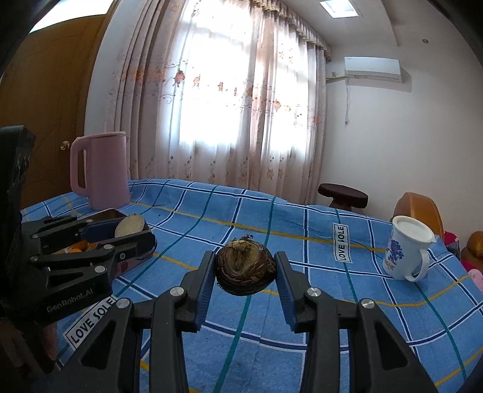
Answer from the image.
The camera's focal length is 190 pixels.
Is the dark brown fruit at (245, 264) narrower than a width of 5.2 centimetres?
Yes
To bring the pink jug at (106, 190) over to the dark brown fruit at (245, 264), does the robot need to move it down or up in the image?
Down
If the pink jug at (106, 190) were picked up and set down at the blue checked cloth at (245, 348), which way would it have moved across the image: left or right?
Right
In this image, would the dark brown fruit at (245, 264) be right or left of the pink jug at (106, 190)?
Right
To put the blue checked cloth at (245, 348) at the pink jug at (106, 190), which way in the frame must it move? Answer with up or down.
Up
